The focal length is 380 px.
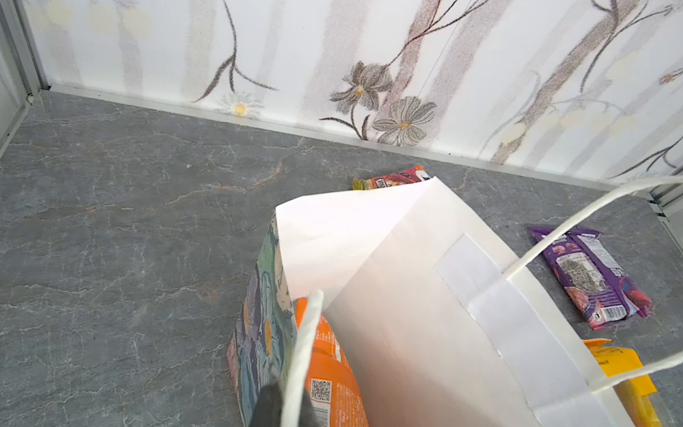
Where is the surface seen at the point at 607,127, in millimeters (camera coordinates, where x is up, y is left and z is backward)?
(140, -442, -714)

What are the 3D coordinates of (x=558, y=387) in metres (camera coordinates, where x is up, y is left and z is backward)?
(-0.083, -0.109, -0.223)

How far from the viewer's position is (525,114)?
0.664 m

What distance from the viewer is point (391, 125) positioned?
0.643 m

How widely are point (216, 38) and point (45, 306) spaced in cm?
36.5

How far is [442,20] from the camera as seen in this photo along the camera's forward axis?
514mm

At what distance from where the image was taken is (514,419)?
24.2 cm

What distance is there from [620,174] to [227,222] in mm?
754

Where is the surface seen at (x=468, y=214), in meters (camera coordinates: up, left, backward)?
(0.000, -0.072, -0.237)

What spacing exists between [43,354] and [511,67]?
0.672 metres

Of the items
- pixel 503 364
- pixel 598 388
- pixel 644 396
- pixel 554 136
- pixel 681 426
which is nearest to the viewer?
pixel 598 388

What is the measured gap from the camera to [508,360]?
241 mm

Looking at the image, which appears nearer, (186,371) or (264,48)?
(186,371)

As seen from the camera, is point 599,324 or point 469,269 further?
point 599,324

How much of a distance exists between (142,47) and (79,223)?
0.793 ft

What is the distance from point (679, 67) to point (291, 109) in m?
0.574

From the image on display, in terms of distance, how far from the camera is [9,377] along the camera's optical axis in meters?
0.313

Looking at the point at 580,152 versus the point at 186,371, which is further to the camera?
the point at 580,152

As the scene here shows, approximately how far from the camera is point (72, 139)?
0.455m

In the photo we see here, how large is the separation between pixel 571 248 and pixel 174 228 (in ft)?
1.894

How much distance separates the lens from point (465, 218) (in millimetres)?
239

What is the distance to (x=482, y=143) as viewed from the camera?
27.71 inches

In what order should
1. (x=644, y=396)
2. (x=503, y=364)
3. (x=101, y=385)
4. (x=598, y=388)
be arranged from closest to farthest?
(x=598, y=388) < (x=503, y=364) < (x=101, y=385) < (x=644, y=396)
